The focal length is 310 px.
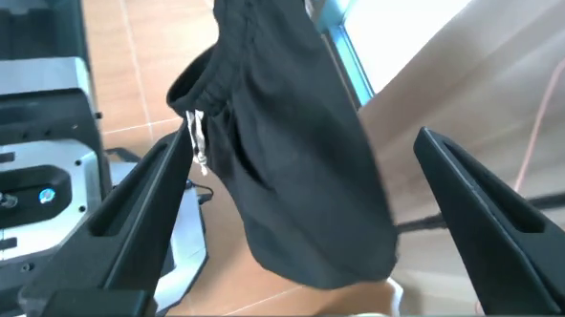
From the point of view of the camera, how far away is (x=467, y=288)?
2.960ft

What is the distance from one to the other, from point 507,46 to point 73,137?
82.2cm

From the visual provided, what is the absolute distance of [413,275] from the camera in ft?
3.69

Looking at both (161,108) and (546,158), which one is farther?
(161,108)

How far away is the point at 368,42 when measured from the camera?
4.692ft

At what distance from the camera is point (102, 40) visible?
4.440ft

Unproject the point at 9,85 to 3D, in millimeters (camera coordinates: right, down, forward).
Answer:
(-349, -93, 382)

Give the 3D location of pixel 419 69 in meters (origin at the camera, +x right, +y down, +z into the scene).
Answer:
(0.369, -0.244, 0.835)

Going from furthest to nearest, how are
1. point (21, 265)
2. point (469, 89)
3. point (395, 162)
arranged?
point (395, 162), point (469, 89), point (21, 265)

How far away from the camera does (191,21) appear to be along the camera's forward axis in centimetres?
148.6

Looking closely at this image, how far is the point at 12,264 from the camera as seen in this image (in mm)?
351

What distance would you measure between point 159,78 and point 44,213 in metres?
1.11

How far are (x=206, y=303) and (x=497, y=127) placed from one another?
3.540 ft

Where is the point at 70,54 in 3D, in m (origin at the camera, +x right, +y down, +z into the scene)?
(-0.296, -0.145, 0.419)

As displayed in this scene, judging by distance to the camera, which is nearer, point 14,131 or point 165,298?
point 14,131

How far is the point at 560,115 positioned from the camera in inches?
23.25

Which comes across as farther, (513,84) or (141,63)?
(141,63)

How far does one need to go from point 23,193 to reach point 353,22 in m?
1.49

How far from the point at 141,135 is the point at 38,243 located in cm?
98.6

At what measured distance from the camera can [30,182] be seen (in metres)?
0.38

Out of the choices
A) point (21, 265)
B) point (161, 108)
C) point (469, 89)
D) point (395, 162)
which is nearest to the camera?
point (21, 265)

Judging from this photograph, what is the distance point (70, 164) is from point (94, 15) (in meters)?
1.34

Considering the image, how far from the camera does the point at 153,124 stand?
1.30 metres
